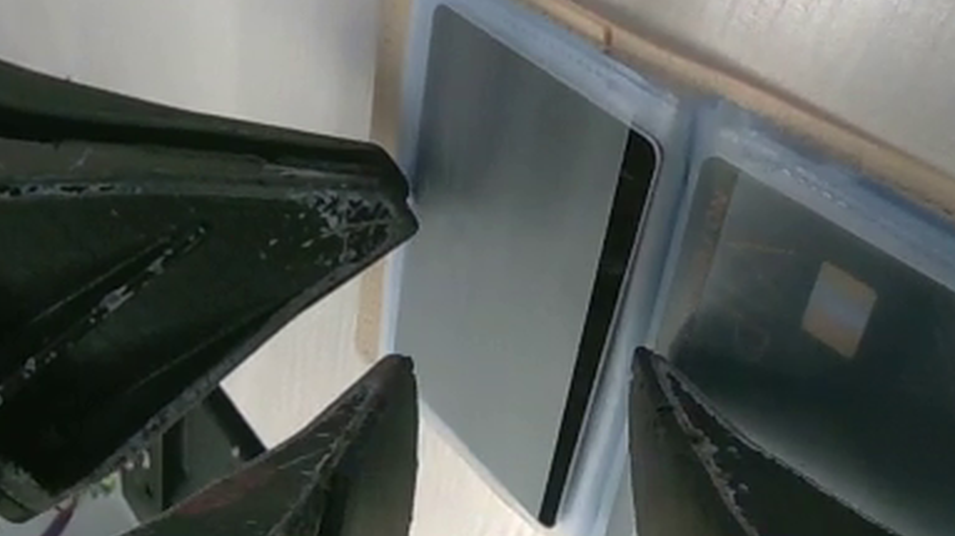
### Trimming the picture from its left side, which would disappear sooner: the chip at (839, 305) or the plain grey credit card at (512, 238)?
the plain grey credit card

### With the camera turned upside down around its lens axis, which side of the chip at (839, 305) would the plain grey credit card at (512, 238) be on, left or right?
right

